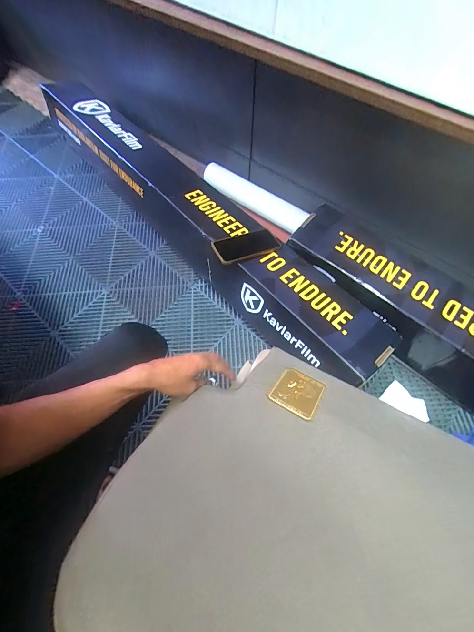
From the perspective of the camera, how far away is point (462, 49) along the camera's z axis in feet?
2.27

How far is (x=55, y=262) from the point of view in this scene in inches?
36.47

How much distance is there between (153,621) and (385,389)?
2.227 ft

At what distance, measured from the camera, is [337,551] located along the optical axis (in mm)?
274

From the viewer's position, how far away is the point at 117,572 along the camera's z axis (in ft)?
0.79

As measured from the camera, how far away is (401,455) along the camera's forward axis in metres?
0.39

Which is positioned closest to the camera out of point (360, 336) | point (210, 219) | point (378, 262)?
point (360, 336)

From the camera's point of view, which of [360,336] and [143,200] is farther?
[143,200]

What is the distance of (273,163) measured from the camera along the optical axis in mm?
913

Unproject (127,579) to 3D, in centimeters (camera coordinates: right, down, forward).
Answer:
(-9.7, 23.5, 23.7)

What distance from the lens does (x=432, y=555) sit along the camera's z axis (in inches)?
11.08

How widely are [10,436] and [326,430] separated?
1.399 feet

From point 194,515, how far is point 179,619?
74 millimetres

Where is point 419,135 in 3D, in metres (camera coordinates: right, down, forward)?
(0.489, -0.482, 0.711)

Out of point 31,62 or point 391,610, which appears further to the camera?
point 31,62

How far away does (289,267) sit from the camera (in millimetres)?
676

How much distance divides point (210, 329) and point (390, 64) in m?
0.87

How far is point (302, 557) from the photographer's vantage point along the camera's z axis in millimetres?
266

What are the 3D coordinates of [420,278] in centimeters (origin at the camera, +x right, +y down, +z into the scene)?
(44.4, -9.0, 64.5)

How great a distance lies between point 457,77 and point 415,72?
0.13m

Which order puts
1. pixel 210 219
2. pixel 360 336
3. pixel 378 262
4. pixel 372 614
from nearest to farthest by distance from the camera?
pixel 372 614 < pixel 360 336 < pixel 378 262 < pixel 210 219

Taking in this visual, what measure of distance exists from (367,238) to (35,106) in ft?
5.48

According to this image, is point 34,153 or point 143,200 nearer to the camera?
point 143,200
